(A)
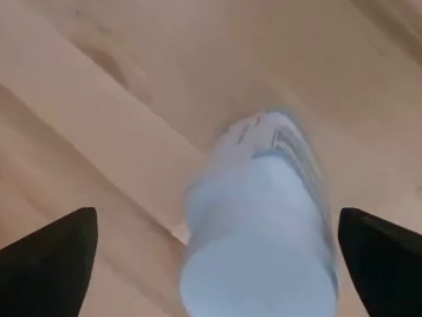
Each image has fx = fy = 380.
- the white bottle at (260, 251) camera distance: 85 mm
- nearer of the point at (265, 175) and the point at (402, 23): The point at (265, 175)
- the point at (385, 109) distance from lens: 149 mm
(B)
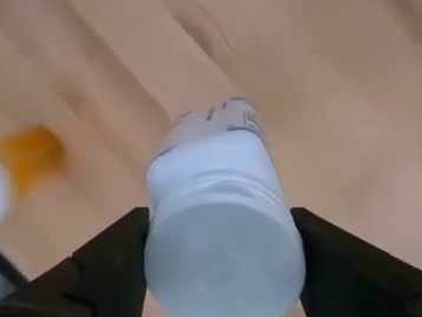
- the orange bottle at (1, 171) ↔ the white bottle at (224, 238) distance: 172 mm
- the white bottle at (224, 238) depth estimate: 86 mm
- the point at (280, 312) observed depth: 89 mm
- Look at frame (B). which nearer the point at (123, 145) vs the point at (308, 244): The point at (308, 244)
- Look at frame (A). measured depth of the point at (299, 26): 144 mm
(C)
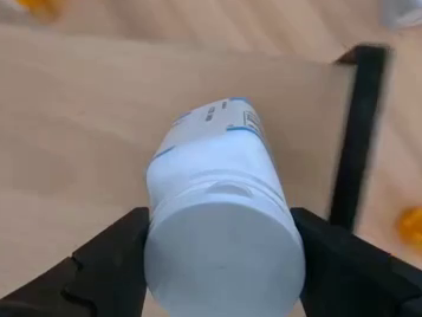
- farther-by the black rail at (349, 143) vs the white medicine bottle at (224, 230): 56 mm
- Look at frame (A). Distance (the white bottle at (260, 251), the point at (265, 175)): 25 mm
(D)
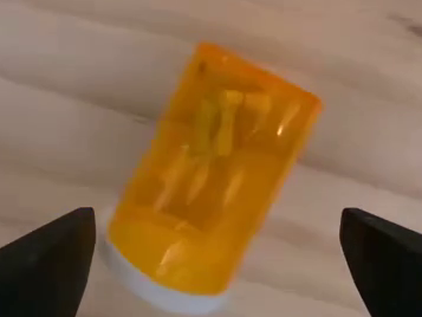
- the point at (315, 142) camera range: 134 mm
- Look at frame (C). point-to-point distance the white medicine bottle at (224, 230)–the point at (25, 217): 142 mm
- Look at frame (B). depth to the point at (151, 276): 89 mm
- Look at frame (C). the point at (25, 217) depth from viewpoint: 189 mm
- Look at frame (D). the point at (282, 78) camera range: 127 mm
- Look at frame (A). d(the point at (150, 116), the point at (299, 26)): 71 mm
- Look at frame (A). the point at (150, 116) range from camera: 169 mm
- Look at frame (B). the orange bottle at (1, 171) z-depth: 208 mm
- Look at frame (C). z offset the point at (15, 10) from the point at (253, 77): 153 mm
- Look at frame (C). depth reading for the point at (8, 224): 190 mm
